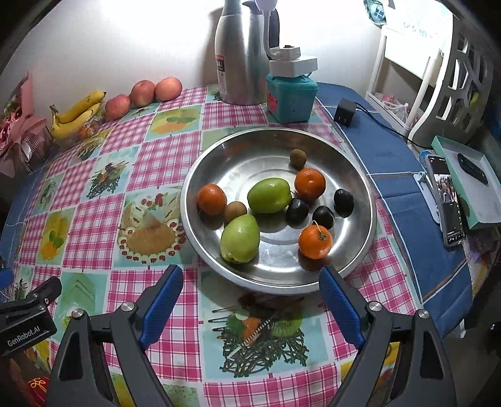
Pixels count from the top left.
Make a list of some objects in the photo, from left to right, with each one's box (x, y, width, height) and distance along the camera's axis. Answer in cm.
red peach: [105, 94, 26, 26], 36.2 cm
red peach: [130, 80, 25, 27], 37.8 cm
red peach: [155, 77, 28, 24], 38.1 cm
round metal tray: [180, 128, 196, 167], 27.2 cm
orange tangerine: [197, 184, 30, 32], 20.9 cm
green pear: [220, 214, 40, 50], 18.0 cm
green pear: [247, 178, 45, 36], 20.6 cm
teal plastic container: [266, 74, 52, 50], 28.5 cm
black plum: [286, 198, 23, 27], 21.5 cm
orange tangerine: [294, 168, 32, 35], 21.7 cm
orange tangerine: [298, 222, 35, 38], 18.1 cm
black plum: [312, 205, 22, 24], 20.5 cm
black power adapter: [333, 98, 23, 28], 31.0 cm
black plum: [333, 188, 21, 30], 22.0 cm

